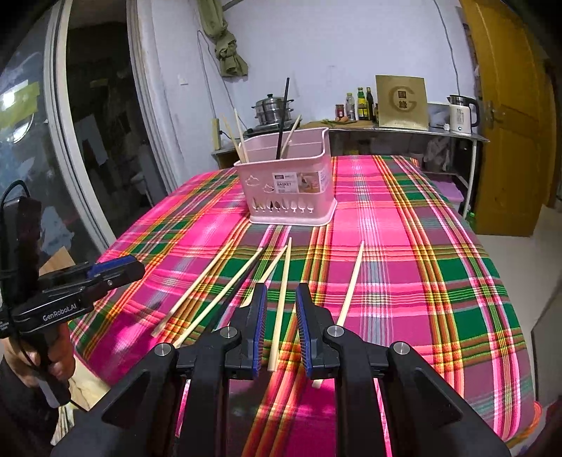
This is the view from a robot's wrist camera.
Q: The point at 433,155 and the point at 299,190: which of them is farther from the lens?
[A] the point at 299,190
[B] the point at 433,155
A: B
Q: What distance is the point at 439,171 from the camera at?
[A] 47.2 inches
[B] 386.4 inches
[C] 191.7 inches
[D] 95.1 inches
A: A
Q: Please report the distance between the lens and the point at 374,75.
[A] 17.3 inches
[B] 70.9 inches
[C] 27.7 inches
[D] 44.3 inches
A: D
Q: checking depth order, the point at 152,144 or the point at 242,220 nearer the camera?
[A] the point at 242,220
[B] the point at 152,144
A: A
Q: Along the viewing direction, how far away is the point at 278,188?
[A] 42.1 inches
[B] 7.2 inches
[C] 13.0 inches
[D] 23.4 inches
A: C
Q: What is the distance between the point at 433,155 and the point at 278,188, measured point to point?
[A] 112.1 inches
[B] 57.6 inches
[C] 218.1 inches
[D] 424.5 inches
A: B
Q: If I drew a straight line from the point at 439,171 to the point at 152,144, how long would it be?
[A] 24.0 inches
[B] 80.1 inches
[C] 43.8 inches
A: B
